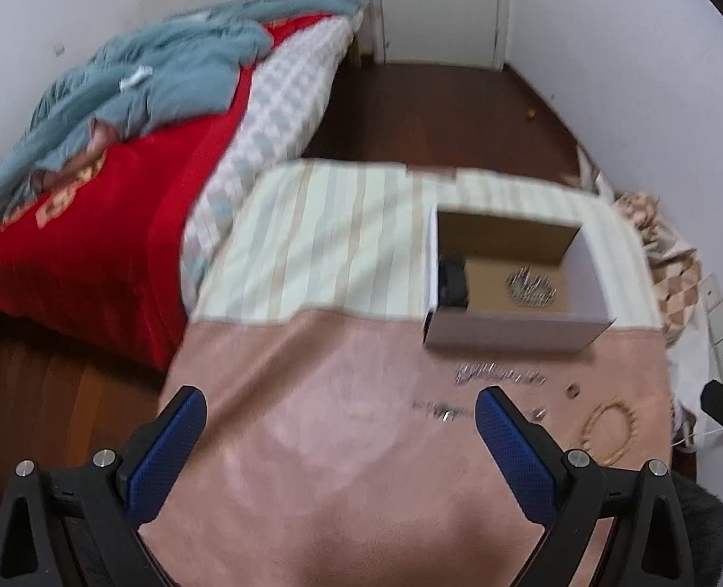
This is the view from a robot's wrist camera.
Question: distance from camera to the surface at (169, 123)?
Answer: It's 0.528m away.

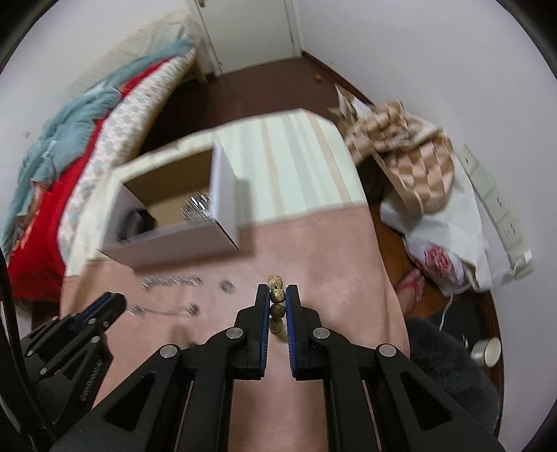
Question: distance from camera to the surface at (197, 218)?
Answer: It's 0.282m away.

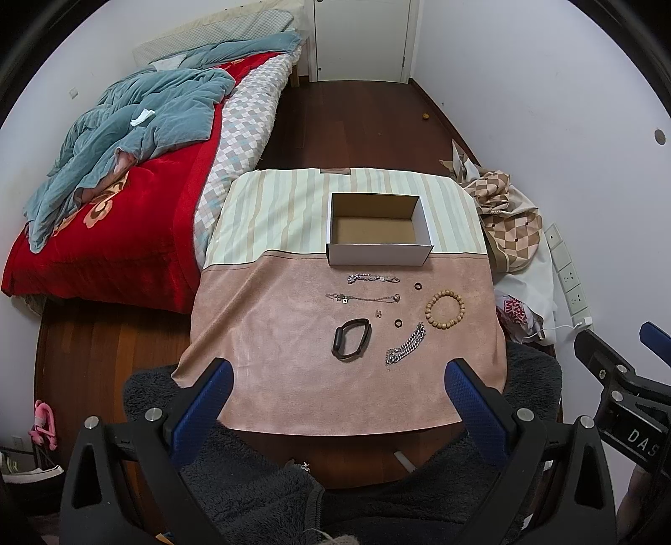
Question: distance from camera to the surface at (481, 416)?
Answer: It's 0.076m away.

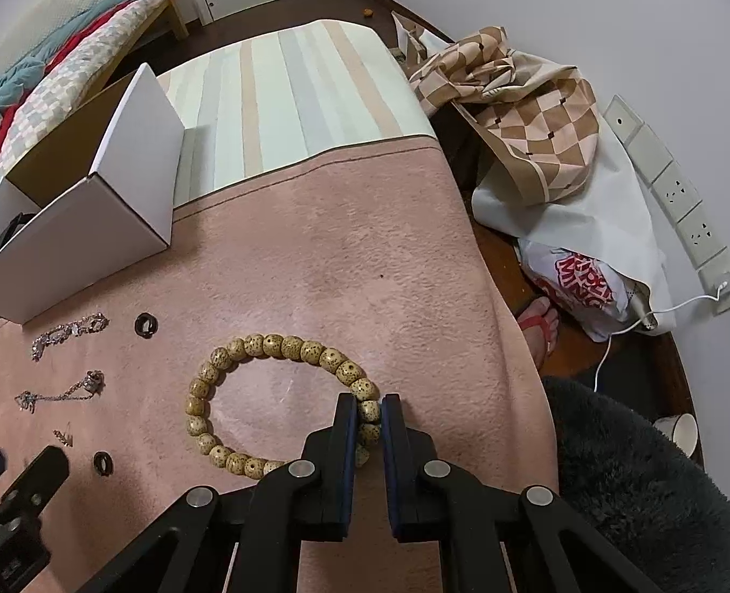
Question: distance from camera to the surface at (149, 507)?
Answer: It's 0.113m away.

